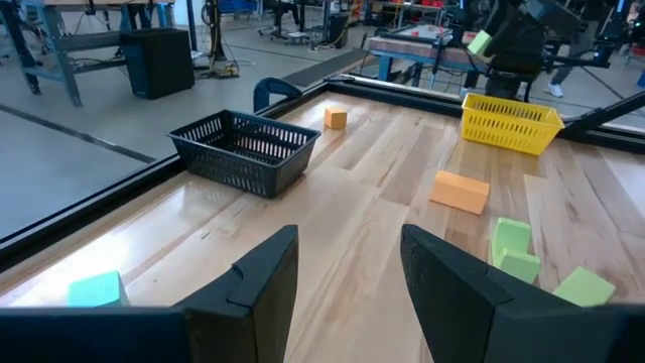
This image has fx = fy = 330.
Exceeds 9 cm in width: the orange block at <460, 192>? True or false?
False.
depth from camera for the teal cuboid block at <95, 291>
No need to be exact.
22 cm.
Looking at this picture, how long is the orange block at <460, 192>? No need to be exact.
6 cm.
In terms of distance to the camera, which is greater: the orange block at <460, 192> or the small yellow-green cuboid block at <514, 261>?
The orange block.
